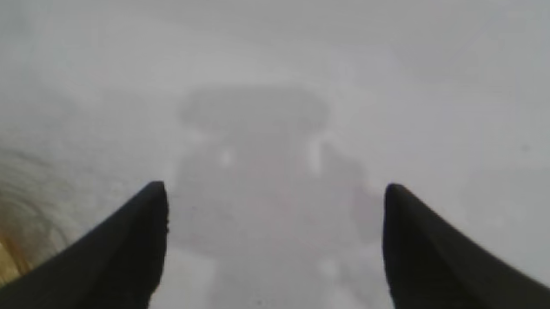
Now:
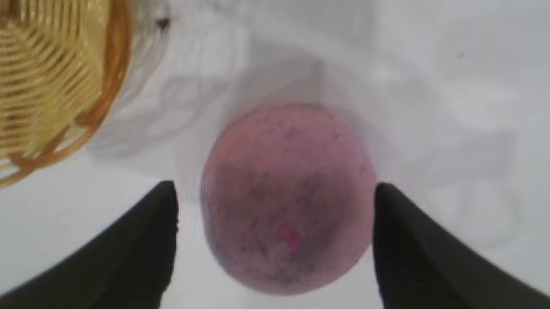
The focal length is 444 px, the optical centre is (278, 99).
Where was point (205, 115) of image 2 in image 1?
out of view
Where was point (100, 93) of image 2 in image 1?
out of view
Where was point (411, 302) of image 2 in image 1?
on the gripper
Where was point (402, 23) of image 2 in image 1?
[217, 303]
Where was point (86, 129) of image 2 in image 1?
out of view
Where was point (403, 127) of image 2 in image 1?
out of view
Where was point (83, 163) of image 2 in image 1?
out of view
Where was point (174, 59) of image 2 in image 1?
out of view
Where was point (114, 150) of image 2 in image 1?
out of view
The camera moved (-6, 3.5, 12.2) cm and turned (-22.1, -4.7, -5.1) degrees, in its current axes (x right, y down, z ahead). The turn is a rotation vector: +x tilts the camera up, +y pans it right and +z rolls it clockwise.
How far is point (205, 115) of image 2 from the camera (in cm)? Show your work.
Match in image 1: out of view, so can't triangulate
Depth ≈ 16.5 cm
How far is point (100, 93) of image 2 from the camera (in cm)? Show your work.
Match in image 1: out of view, so can't triangulate
Depth ≈ 14.4 cm
